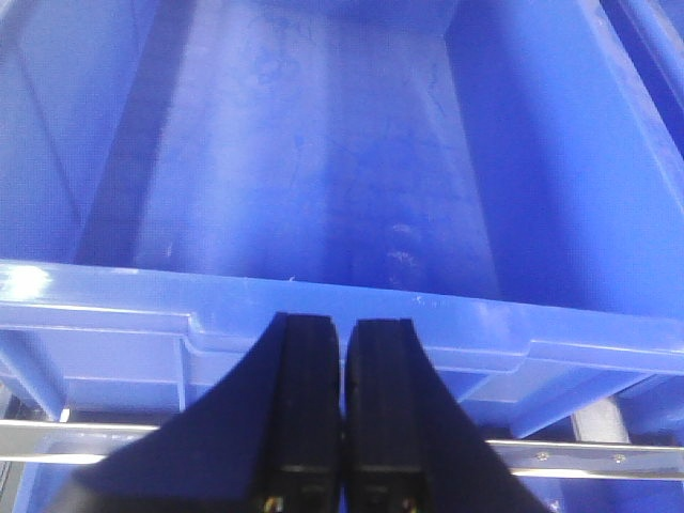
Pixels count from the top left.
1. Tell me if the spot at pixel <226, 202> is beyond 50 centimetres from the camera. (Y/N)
N.
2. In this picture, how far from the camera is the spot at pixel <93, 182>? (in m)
Its depth is about 0.382 metres.
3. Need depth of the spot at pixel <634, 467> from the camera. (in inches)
Its depth is about 13.9 inches.
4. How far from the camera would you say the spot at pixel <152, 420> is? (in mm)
Looks like 302 millimetres.
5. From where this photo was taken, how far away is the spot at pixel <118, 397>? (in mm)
It's about 282 millimetres away.
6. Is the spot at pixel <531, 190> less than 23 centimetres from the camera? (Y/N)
N.
